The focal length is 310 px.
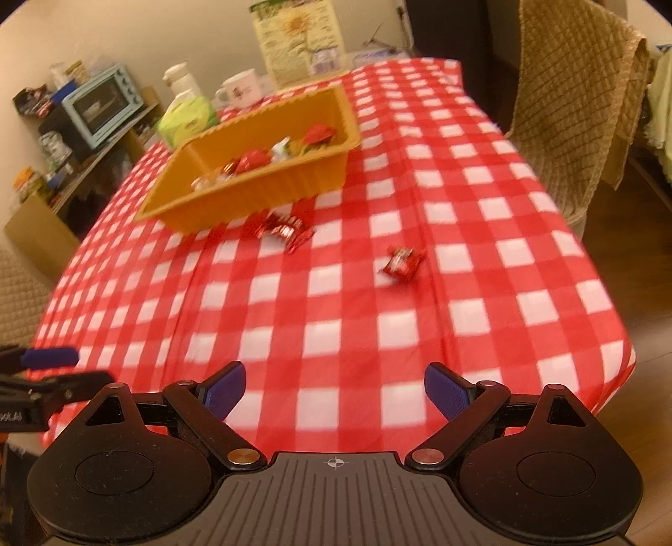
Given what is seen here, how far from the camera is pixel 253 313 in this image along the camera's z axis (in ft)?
0.88

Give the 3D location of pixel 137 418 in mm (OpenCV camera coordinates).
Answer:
(-50, 32, 63)

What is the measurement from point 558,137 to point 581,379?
80.8cm

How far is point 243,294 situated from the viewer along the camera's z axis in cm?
28.3

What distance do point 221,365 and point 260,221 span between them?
6.63 inches

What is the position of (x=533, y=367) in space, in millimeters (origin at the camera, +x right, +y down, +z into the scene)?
(132, 51, 175)

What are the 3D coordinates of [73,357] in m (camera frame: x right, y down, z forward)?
(-0.228, 0.058, 0.198)

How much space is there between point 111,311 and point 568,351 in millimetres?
486

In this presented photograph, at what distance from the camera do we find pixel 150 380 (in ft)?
0.83

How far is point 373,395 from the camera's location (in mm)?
198

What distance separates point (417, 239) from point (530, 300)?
0.358ft

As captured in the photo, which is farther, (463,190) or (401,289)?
(463,190)

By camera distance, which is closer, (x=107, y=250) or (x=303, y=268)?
(x=303, y=268)

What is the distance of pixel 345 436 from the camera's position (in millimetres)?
187

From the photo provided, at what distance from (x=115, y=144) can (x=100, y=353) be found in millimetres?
1309

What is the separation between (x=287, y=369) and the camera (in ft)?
0.74

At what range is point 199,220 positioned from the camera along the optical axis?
348 millimetres

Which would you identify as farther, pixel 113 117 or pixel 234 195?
pixel 113 117

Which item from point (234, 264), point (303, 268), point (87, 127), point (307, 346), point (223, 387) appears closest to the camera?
point (223, 387)

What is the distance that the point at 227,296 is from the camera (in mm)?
287

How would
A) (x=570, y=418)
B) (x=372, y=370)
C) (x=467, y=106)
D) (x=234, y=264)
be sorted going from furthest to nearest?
1. (x=467, y=106)
2. (x=234, y=264)
3. (x=372, y=370)
4. (x=570, y=418)

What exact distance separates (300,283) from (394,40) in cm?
134.6

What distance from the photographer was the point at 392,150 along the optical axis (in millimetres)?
354
